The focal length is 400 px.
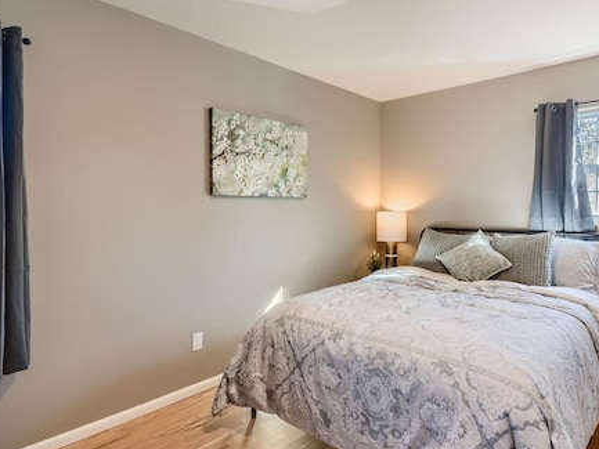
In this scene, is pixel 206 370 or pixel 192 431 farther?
pixel 206 370

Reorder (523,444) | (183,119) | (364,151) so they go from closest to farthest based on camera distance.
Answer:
(523,444) < (183,119) < (364,151)

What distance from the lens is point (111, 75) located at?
96.0 inches

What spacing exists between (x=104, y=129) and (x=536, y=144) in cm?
315

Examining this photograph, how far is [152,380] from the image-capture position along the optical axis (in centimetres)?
271

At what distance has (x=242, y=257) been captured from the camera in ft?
10.3

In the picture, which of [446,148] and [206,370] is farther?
[446,148]

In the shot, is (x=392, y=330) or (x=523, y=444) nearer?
(x=523, y=444)

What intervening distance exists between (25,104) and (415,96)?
10.7 ft

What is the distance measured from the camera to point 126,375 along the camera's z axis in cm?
258

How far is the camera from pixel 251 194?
10.2 ft

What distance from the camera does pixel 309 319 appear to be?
2.12 m

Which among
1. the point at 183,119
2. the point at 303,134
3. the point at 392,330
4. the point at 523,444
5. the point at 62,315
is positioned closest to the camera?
the point at 523,444

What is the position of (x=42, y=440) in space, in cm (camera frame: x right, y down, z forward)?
(-131, 111, 228)

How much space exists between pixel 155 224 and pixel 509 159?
9.50 feet

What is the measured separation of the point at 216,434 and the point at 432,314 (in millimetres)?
1382

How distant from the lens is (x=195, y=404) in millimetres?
2773

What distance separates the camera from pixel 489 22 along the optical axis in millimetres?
2391

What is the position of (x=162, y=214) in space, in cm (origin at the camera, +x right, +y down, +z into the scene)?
(-87, -7, 270)

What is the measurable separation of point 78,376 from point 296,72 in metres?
2.67

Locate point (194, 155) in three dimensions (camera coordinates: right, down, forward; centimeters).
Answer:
(-71, -48, 283)

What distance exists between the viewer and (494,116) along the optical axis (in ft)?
11.3

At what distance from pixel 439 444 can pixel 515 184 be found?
256 centimetres
